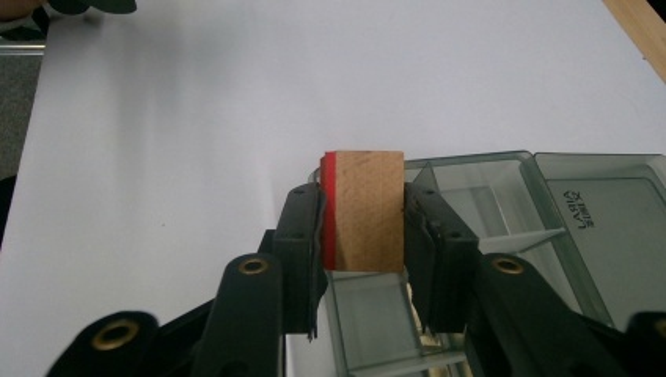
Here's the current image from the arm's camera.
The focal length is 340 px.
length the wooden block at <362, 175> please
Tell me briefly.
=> Best guess, 3 centimeters.
